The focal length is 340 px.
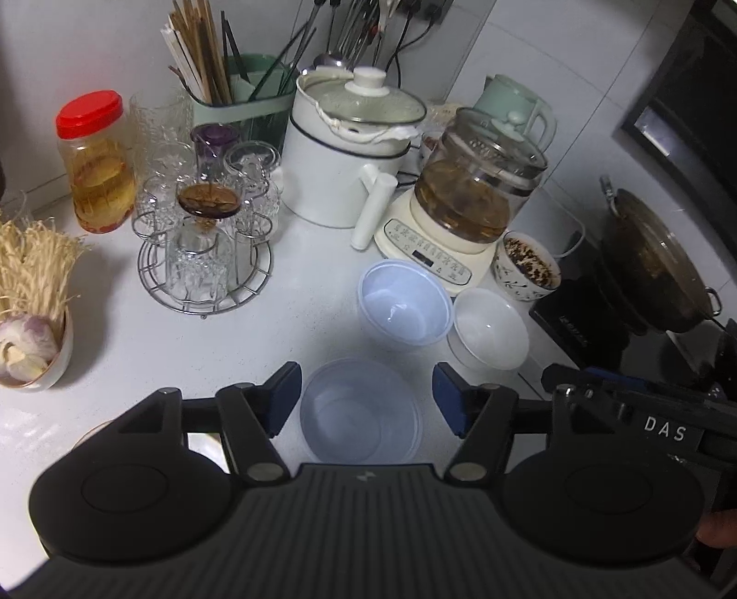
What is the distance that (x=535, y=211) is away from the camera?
76.4 cm

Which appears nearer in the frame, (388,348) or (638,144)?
(388,348)

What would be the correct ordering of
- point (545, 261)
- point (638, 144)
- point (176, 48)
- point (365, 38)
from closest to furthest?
point (176, 48)
point (365, 38)
point (545, 261)
point (638, 144)

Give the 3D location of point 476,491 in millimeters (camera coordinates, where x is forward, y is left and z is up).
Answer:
(53, -20, -37)

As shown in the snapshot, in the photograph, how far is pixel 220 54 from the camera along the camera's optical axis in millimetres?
340

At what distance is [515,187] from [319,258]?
0.271 meters

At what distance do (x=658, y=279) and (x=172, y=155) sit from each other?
717mm

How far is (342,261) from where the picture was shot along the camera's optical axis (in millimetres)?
455

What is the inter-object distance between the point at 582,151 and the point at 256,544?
1.014m

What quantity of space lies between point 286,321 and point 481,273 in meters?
0.282

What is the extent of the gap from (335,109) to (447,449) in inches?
15.72

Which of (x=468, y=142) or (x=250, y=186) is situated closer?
(x=250, y=186)

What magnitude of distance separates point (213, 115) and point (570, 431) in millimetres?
453

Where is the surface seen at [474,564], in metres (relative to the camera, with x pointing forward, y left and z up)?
(0.037, -0.016, -0.040)

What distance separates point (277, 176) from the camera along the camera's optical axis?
450 mm

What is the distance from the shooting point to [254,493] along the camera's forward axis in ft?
0.173

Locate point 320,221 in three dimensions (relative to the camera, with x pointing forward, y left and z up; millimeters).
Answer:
(474, 66, 96)

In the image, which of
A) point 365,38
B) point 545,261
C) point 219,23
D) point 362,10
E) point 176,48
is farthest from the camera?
point 545,261

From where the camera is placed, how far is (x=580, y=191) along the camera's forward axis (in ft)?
2.640

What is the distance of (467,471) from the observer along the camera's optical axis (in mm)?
61

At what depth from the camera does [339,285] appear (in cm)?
43.0

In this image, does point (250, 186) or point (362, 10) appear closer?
point (250, 186)

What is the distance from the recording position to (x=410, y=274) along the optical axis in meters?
0.433
